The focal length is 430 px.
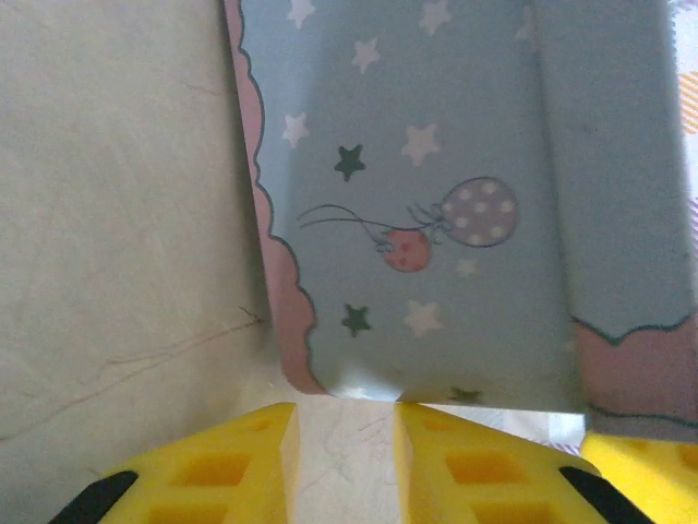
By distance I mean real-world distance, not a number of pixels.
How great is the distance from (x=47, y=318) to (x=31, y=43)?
0.137 ft

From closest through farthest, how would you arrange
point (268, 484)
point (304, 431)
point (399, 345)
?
1. point (268, 484)
2. point (399, 345)
3. point (304, 431)

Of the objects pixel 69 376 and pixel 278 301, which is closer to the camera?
pixel 69 376

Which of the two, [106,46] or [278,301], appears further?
[278,301]

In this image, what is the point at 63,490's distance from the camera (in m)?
0.067

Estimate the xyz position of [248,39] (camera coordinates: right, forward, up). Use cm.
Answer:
(-2.0, 9.0, 4.7)

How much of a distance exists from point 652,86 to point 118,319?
0.089 m

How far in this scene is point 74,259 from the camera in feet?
0.226

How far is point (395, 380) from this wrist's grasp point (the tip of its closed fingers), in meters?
0.017

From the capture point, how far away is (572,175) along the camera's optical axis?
0.063 metres

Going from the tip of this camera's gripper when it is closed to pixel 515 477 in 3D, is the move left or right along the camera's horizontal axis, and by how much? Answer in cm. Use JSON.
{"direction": "right", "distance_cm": 2.6}

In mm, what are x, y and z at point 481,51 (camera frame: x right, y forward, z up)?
(22, 69, 34)

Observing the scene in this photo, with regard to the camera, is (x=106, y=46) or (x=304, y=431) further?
(x=304, y=431)

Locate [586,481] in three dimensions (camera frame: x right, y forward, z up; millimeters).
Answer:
(35, 60, -31)

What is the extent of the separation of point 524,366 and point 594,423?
1.3cm

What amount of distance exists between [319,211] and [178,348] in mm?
39

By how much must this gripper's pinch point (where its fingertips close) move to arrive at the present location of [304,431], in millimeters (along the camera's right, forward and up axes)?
(-11, 27, -12)

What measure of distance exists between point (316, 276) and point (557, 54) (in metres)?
0.056

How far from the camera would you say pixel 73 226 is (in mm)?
69

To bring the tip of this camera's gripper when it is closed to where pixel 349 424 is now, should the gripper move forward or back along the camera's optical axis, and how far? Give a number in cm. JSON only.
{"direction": "forward", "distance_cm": 4.7}

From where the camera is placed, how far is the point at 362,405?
0.148m

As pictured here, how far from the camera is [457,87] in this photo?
71mm

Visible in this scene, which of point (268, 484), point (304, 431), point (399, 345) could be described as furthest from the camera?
point (304, 431)

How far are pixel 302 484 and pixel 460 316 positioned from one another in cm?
7.4

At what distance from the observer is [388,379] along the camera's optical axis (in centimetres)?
8.6

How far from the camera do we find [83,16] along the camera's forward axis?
7.1cm

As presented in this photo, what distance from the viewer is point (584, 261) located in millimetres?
64
